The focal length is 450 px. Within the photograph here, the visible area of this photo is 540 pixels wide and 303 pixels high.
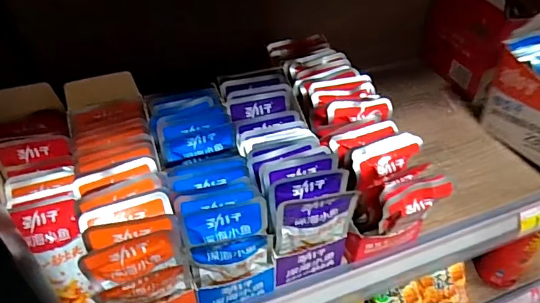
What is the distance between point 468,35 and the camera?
25.04 inches

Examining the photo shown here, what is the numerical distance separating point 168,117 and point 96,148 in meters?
0.069

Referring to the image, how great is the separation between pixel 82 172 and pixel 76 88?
0.285 feet

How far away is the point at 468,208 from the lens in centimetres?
51.4

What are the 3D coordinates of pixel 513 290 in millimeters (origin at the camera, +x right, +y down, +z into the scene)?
(401, 229, 748)

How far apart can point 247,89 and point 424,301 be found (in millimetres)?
440

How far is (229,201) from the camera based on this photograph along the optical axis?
1.227 feet

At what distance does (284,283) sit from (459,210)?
0.223m

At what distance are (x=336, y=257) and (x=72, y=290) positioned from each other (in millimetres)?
237

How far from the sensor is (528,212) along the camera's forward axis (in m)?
0.521

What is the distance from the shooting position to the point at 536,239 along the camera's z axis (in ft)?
2.166

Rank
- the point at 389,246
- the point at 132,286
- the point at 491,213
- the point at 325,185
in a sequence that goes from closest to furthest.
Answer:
1. the point at 132,286
2. the point at 325,185
3. the point at 389,246
4. the point at 491,213

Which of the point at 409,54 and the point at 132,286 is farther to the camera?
the point at 409,54

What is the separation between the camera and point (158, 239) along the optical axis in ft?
1.109

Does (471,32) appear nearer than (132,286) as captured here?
No

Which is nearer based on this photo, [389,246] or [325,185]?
[325,185]

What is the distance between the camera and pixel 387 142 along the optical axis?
16.26 inches

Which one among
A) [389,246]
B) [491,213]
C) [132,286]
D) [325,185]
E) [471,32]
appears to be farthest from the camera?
[471,32]

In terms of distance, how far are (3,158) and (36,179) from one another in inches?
1.32

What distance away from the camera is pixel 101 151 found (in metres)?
0.397

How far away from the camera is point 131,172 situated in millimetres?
385

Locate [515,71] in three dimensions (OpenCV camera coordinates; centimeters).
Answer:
(28.9, -9.4, 53.5)

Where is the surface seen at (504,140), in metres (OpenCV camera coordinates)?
(0.301, -0.014, 0.585)
